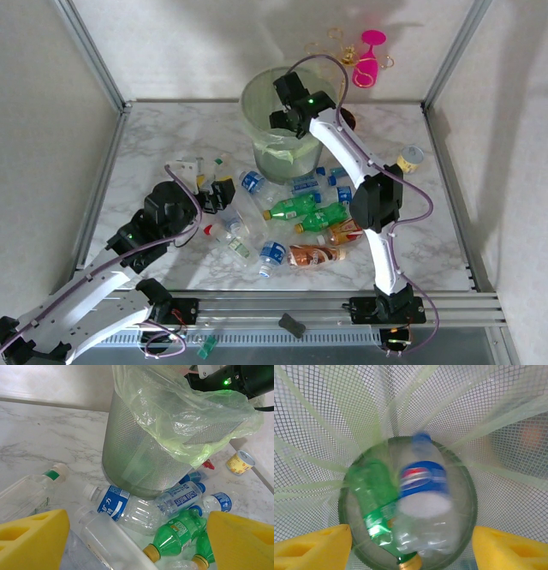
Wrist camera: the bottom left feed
> What is the distance that the fingertips are from the yellow cap at (151, 553)?
1) 24.1 centimetres
2) 51.4 centimetres
3) 11.3 centimetres
1)
